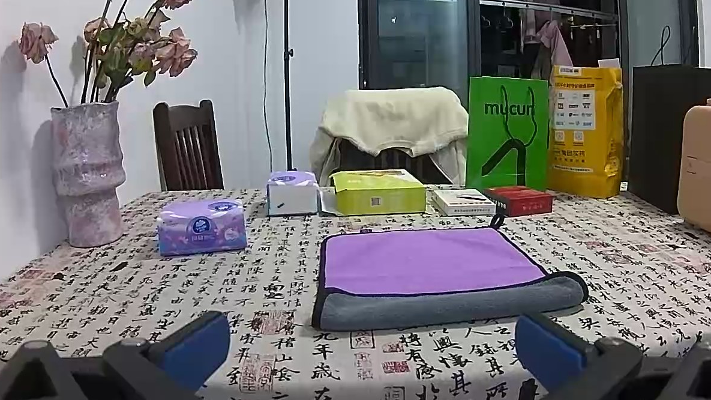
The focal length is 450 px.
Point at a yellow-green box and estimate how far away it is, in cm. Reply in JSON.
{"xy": [364, 193], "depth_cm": 84.3}
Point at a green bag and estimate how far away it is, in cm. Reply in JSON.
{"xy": [507, 141], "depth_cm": 96.9}
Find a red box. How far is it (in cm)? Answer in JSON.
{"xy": [521, 201], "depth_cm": 82.9}
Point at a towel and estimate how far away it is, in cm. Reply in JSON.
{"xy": [421, 122], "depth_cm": 179.6}
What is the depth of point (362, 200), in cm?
84.6
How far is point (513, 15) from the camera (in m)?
3.250
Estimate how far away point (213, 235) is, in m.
0.634
